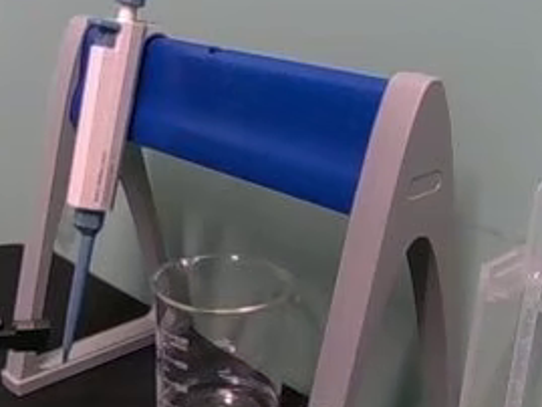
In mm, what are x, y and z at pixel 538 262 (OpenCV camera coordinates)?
(129, 29, 383)

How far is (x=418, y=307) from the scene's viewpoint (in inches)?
17.80

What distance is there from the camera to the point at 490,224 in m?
0.463

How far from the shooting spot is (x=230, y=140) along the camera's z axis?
453mm

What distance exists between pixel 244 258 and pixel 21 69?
15.72 inches

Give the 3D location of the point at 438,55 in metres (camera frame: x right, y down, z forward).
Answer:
(0.097, -0.085, 0.466)

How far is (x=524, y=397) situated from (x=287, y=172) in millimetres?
192

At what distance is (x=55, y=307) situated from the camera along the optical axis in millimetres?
715

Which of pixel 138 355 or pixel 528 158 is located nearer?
pixel 528 158

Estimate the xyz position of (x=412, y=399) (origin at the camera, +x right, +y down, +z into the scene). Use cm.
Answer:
(9.6, 13.4, 53.4)

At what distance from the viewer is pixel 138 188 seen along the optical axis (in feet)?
2.024

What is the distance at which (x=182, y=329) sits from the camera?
491 mm

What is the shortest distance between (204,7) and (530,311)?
34.3 cm

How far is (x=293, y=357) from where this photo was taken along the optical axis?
0.612m

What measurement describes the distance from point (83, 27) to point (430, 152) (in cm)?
28.0

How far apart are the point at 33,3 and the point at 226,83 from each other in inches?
15.87

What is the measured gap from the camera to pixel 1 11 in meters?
0.830

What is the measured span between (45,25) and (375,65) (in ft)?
1.325

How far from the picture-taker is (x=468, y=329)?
0.474 metres

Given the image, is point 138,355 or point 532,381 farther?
point 138,355
